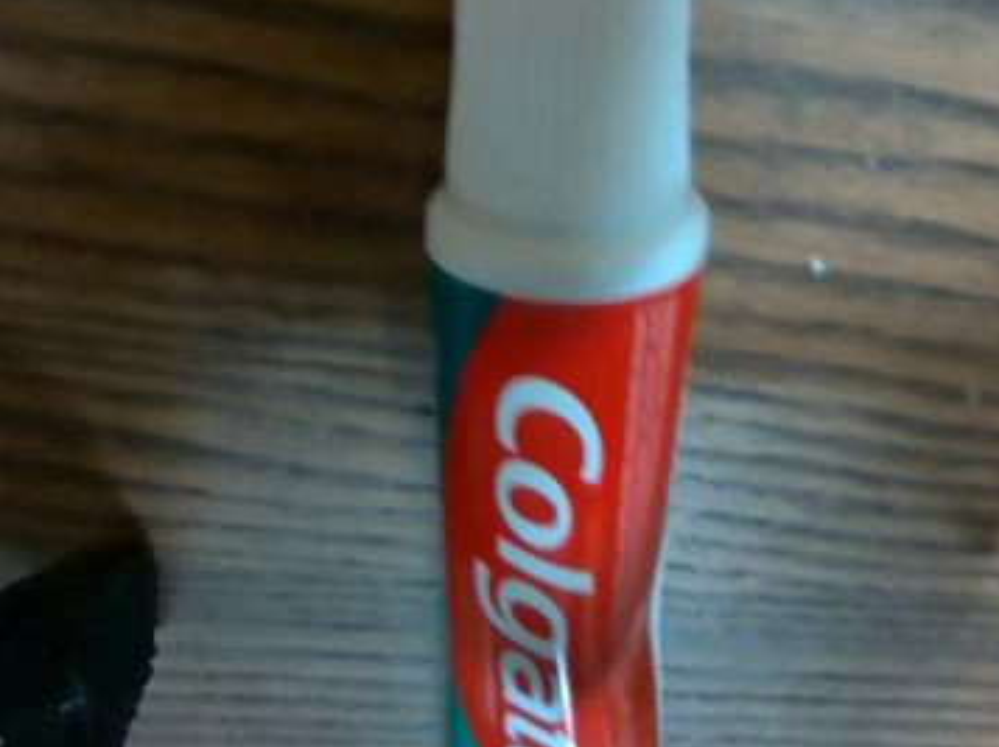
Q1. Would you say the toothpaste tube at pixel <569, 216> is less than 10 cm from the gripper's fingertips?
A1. yes

